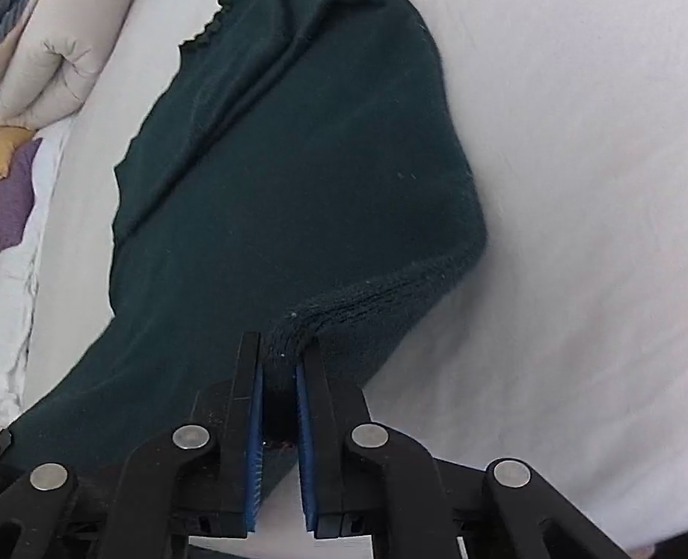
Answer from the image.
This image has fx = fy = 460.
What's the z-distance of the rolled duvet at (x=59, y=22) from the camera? 1.083 meters
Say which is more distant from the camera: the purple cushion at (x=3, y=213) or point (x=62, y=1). the purple cushion at (x=3, y=213)
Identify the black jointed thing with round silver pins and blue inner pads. It is a gripper with two jaws.
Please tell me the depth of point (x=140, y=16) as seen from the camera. 1.045 meters
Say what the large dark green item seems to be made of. It seems to be made of soft, fleecy fabric.
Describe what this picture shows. A black gripper is pinching the edge of a dark green piece of fabric spread out on a white sheet, with some bedding and coloured fabric items off to the left.
